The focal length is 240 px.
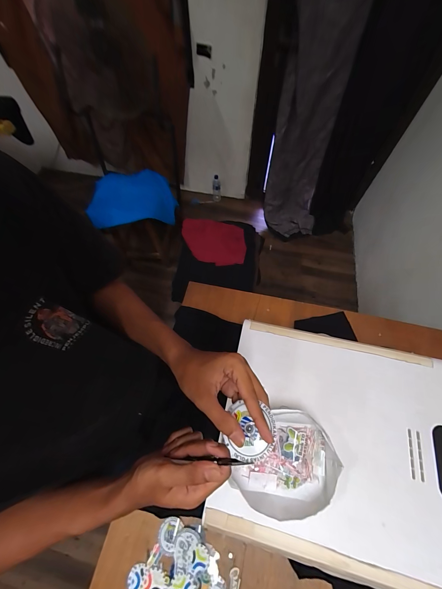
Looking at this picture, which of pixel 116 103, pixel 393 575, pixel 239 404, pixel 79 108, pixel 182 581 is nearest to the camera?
pixel 239 404

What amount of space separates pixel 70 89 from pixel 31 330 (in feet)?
5.72

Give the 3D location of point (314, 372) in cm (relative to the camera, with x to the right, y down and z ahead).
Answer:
(20.9, 17.5, 54.1)

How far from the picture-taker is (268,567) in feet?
1.70

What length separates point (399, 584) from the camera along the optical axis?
38.2 centimetres

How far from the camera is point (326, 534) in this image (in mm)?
411

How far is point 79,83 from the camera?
124.0cm

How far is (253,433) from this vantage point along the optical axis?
0.894 feet

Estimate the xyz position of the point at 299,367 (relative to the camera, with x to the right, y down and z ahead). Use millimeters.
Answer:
(177, 166, 547)

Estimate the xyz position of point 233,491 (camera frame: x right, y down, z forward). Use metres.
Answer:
(0.022, 0.355, 0.436)

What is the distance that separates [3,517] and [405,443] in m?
0.65

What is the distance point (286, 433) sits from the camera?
468mm

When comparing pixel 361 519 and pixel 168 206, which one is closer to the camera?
pixel 361 519

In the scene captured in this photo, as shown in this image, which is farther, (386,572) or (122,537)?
(122,537)

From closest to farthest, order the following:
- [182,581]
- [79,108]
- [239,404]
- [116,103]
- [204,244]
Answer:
[239,404]
[182,581]
[204,244]
[116,103]
[79,108]

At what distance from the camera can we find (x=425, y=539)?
401 millimetres

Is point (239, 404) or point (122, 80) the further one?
point (122, 80)

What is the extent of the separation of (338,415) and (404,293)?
1586 millimetres

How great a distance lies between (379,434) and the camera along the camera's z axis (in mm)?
480

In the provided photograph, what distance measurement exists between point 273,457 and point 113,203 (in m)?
1.49

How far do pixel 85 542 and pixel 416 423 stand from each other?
150.9 centimetres

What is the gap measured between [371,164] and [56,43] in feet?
6.48

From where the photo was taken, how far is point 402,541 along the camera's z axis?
400 millimetres
